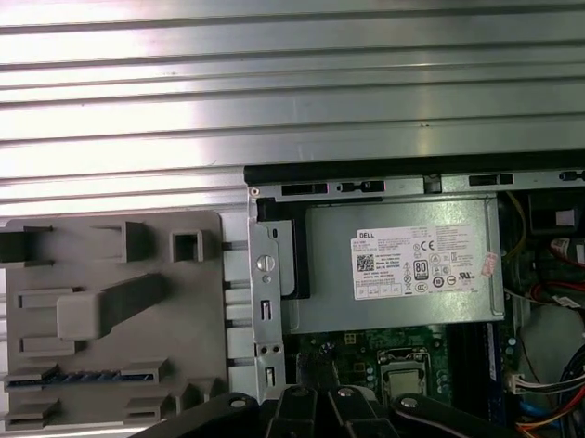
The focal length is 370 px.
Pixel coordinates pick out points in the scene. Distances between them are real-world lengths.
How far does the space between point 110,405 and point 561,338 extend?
470mm

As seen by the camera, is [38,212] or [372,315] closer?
[372,315]

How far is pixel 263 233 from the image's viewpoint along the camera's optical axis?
21.0 cm

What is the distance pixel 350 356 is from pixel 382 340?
0.116 feet

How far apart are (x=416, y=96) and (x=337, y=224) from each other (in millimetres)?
238

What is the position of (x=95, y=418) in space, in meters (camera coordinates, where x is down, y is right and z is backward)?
(0.201, -0.198, -0.363)

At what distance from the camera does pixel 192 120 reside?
0.383 meters

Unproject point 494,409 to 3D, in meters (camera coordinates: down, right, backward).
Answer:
(0.182, 0.193, -0.344)

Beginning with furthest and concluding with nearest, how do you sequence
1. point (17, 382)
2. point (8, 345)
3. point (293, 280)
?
point (8, 345) > point (17, 382) > point (293, 280)

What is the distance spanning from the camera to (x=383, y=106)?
38.9 cm

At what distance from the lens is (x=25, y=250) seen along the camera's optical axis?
0.366 metres

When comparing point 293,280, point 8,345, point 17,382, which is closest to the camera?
point 293,280

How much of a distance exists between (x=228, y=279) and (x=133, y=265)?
0.318ft

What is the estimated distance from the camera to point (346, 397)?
0.110 m

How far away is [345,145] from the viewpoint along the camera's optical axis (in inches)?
15.20

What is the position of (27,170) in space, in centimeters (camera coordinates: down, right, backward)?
(-5.1, -27.5, -37.9)

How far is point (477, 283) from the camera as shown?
8.84 inches

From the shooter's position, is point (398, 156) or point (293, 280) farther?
point (398, 156)

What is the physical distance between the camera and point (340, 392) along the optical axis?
11.4 cm

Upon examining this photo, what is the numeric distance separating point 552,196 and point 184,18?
37.6 centimetres

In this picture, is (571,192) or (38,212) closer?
(571,192)

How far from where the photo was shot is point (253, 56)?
38.8 cm

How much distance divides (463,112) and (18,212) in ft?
1.574
